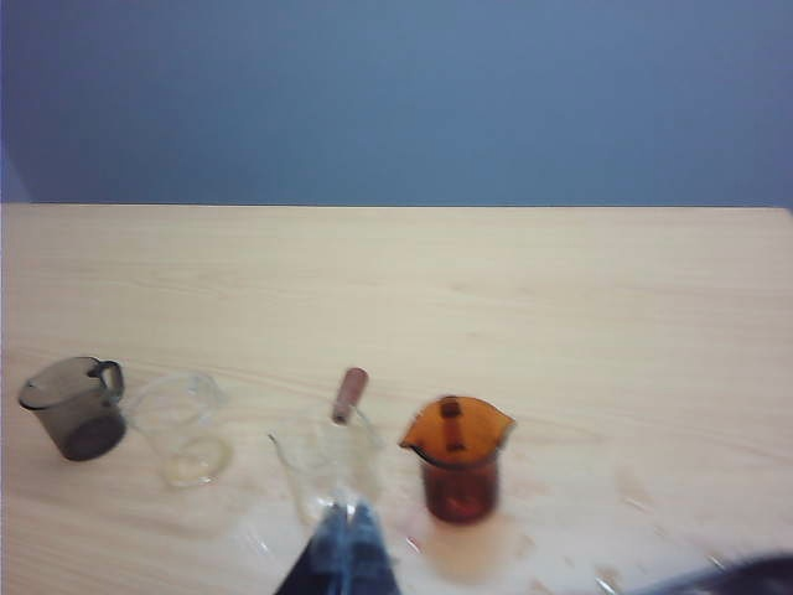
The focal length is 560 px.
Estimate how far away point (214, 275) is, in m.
0.657
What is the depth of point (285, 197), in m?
0.973
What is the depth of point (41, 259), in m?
0.745
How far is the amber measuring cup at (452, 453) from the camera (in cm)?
35.1
